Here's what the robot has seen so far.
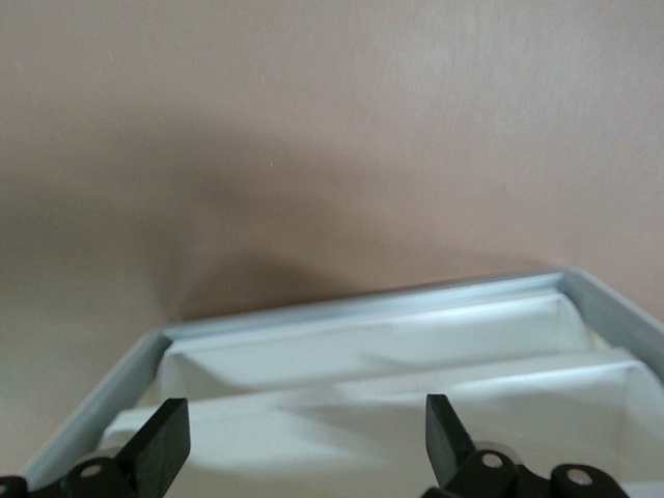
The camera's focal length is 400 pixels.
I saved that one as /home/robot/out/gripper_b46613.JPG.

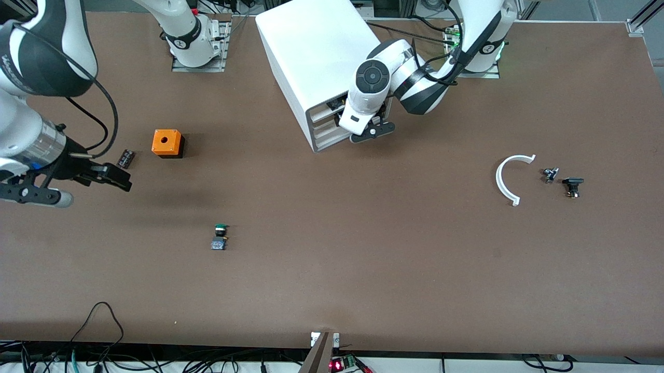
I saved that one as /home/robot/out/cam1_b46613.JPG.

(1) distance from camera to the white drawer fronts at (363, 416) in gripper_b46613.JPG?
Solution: approx. 18.7 cm
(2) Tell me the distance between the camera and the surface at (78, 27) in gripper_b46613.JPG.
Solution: approx. 21.7 cm
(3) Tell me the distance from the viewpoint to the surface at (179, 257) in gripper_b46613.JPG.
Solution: approx. 26.5 cm
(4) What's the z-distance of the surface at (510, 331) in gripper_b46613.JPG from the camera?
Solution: approx. 24.1 cm
